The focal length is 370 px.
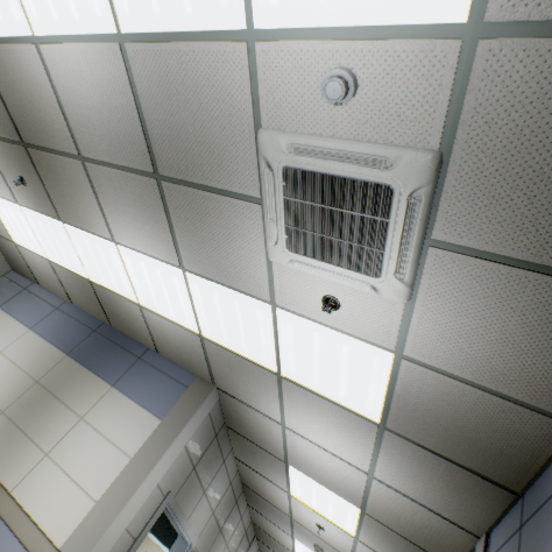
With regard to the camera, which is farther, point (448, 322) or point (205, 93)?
point (448, 322)

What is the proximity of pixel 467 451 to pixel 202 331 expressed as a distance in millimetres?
2563

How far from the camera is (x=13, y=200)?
4722mm

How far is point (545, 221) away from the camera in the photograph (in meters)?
1.75

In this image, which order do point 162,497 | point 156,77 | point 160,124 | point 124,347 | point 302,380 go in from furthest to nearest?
point 124,347, point 162,497, point 302,380, point 160,124, point 156,77

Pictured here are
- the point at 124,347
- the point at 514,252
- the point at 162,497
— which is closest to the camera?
the point at 514,252

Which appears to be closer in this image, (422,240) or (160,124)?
(422,240)

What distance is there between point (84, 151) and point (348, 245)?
8.32 feet

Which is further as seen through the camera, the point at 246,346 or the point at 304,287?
the point at 246,346

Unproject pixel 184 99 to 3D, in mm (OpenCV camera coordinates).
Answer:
(-591, -1138, 2249)

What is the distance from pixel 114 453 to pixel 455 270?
4.12 m

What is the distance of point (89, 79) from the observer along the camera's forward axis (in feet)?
8.37

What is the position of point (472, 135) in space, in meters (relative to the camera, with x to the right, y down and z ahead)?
(0.84, -0.61, 1.65)

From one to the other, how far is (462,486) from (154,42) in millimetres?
4041

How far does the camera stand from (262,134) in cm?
210

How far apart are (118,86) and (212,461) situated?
5075 mm

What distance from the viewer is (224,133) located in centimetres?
227

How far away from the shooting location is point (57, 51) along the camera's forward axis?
2.53 metres

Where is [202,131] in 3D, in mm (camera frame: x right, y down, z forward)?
(-493, -963, 2344)

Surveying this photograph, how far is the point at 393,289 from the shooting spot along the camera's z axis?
92.2 inches

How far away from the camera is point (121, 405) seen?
15.5 ft

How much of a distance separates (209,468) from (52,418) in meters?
2.25

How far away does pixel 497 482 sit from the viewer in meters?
3.14
